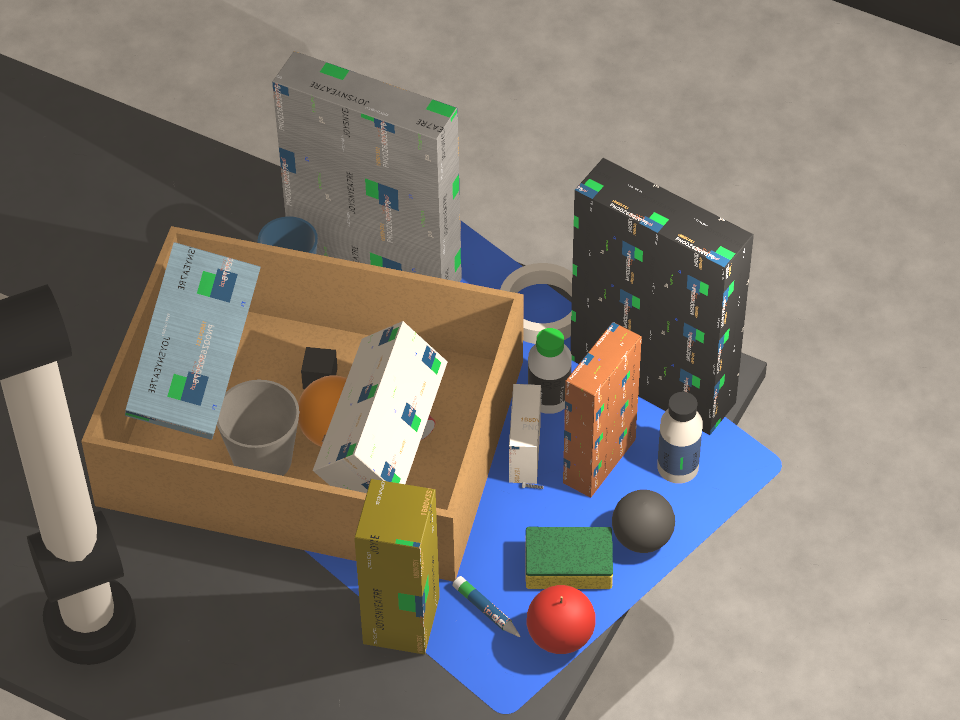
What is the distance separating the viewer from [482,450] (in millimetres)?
2984

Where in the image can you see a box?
(381,410)

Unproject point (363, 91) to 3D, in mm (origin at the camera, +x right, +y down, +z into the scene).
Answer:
(-124, -285, 3004)

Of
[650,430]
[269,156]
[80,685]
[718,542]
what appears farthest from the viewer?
[269,156]

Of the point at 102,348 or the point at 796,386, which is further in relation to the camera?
the point at 796,386

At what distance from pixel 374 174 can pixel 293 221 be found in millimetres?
156

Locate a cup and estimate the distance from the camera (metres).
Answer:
[259,425], 3.070 metres

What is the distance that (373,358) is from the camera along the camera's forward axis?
9.884 feet

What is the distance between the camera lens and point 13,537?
301.5 cm

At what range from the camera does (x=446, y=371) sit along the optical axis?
3.138 m

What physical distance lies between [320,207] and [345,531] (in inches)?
15.88

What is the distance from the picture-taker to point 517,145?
421.7 centimetres

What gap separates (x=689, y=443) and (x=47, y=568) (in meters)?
0.689

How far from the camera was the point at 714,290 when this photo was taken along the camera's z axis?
2.892m

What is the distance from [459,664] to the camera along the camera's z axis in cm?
291.4

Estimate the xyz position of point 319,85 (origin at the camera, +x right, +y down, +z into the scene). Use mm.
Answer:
(-171, -292, 3010)

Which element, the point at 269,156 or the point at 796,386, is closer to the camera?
the point at 796,386

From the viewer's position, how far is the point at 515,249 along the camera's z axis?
4.096 m

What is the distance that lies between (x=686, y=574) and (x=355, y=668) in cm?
93.5
